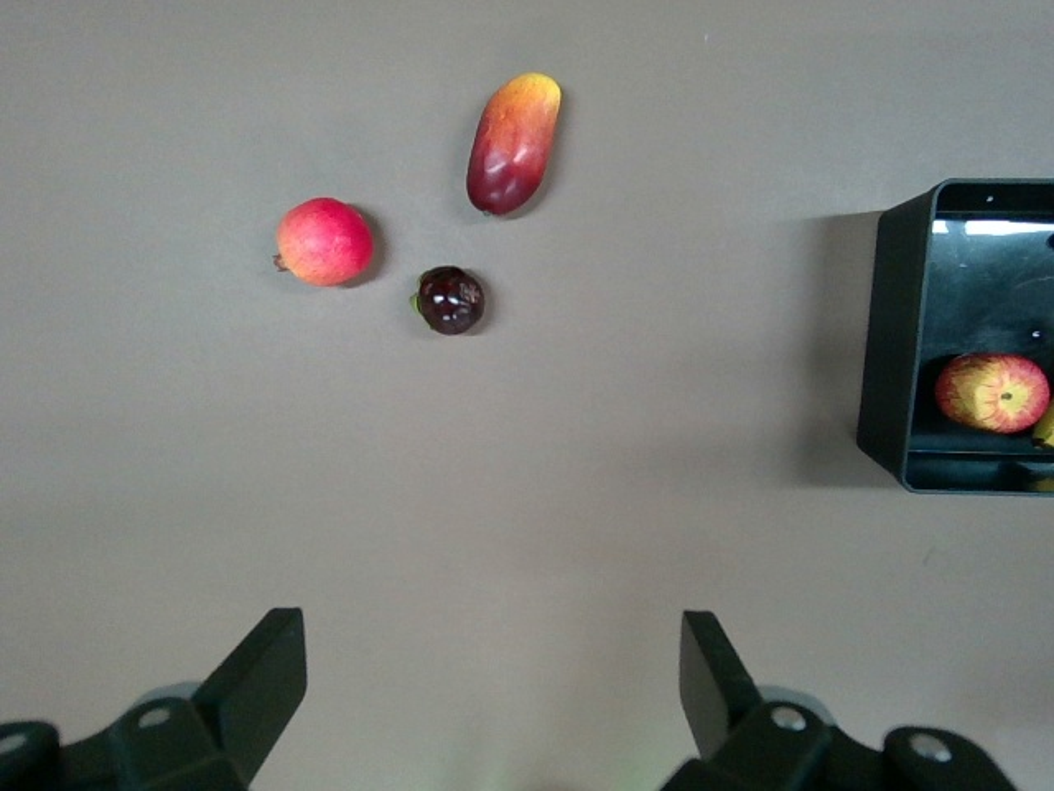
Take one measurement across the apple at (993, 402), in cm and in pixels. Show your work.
Physical size ≈ 6.5 cm
Edges: (993, 353), (993, 430)
Size in pixels = 430 - 353 = 77 px
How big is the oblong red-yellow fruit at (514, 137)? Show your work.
Physical size ≈ 11.7 cm
Edges: (494, 213), (532, 73)
Size in pixels = √((532 - 494)² + (213 - 73)²) = 145 px
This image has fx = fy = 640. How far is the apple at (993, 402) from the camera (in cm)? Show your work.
Depth = focal length × physical size / size in pixels = 640 × 6.5 / 77 = 54.0 cm
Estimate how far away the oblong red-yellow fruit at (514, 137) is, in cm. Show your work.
Depth = focal length × physical size / size in pixels = 640 × 11.7 / 145 = 51.6 cm
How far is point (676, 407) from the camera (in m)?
0.606
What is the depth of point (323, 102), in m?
0.576
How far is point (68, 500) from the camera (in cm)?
65.6
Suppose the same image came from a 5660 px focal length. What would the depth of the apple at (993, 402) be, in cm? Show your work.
Depth = focal length × physical size / size in pixels = 5660 × 6.5 / 77 = 477.8 cm
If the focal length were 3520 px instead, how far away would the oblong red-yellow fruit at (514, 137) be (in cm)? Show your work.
Depth = focal length × physical size / size in pixels = 3520 × 11.7 / 145 = 284.0 cm
